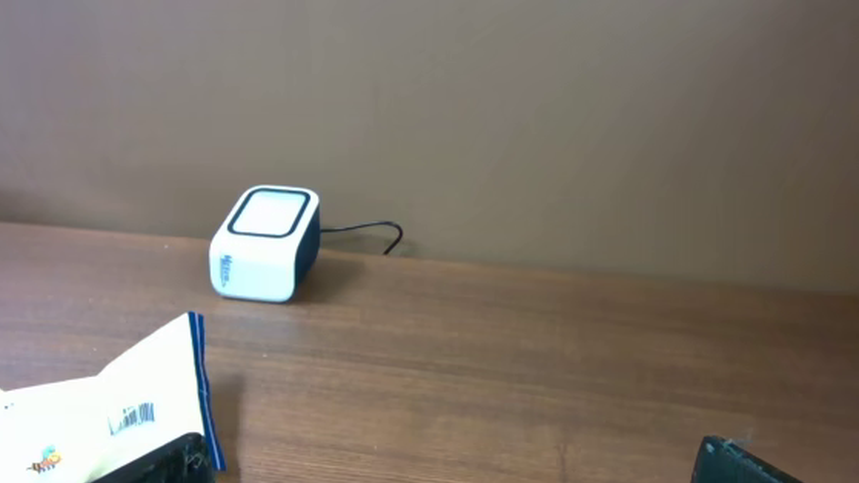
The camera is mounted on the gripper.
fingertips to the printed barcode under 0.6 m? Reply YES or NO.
YES
